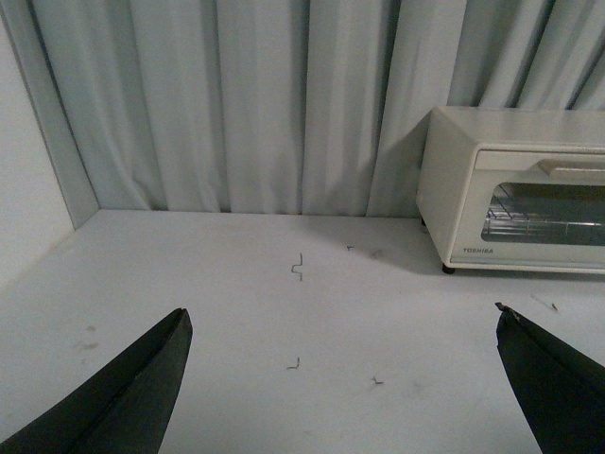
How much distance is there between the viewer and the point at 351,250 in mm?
594

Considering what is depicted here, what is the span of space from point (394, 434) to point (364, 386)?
55mm

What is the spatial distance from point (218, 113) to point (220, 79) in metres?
0.052

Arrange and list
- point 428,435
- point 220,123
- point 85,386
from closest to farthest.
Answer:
point 85,386, point 428,435, point 220,123

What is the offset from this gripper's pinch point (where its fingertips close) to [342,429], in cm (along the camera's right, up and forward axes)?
(2.8, -15.7, 23.8)

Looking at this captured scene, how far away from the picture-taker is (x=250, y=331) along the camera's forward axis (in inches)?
17.45

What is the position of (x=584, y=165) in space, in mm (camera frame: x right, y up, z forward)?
(321, 77, 424)

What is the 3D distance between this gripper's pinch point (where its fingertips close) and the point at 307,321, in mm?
369

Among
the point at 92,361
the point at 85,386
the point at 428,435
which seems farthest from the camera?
the point at 92,361

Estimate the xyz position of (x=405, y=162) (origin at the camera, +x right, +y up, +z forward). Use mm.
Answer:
(170, 116, 622)

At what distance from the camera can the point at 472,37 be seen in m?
0.534

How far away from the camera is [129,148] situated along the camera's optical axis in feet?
2.058

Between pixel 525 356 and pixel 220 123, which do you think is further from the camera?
pixel 220 123

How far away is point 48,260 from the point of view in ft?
1.806

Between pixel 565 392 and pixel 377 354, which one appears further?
pixel 377 354

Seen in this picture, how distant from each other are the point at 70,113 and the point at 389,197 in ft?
1.754

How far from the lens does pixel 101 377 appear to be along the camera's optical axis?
0.073m

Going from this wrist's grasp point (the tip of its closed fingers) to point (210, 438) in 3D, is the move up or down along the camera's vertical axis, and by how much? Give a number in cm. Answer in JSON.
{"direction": "down", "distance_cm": 15.9}

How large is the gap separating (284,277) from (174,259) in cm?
16.8

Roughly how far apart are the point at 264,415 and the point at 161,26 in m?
0.507

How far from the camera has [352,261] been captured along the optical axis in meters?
0.569

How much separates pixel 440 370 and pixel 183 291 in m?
0.329

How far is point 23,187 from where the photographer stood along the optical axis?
1.689 ft

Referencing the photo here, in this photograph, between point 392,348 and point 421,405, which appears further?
point 392,348

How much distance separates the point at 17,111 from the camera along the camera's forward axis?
0.500m

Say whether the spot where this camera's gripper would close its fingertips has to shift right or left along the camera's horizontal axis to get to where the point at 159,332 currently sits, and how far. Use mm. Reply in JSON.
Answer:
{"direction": "left", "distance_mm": 42}

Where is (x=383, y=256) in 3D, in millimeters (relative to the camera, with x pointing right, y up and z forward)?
(125, -37, 580)
